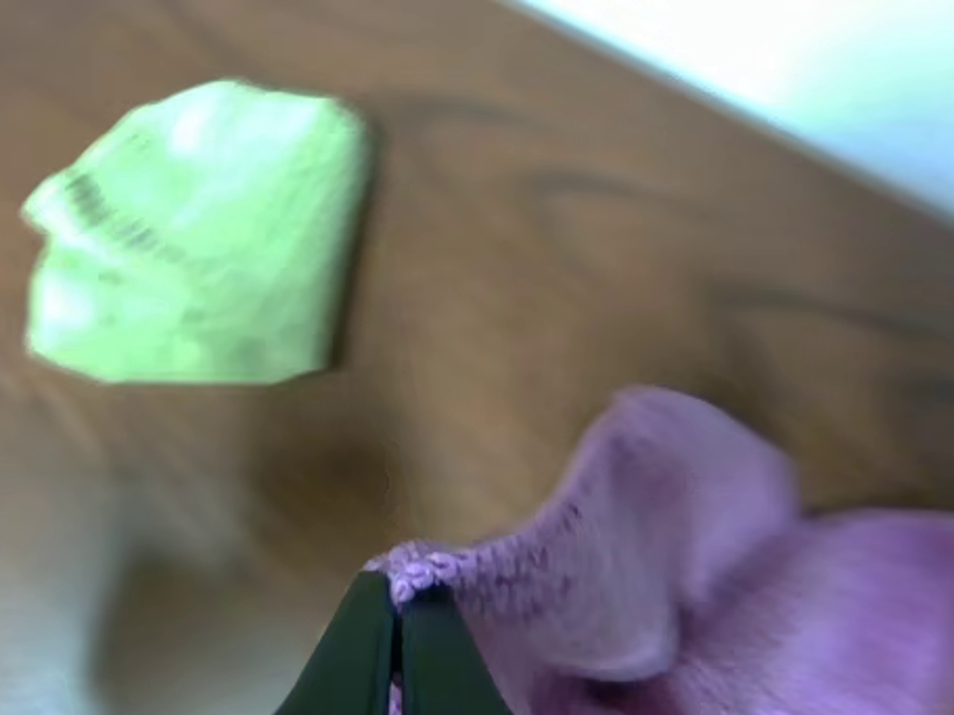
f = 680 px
The width across the green cloth at (x=193, y=220) works out to 0.153 metres.
The distance from the camera to the purple cloth at (x=695, y=619) is 0.295 metres.
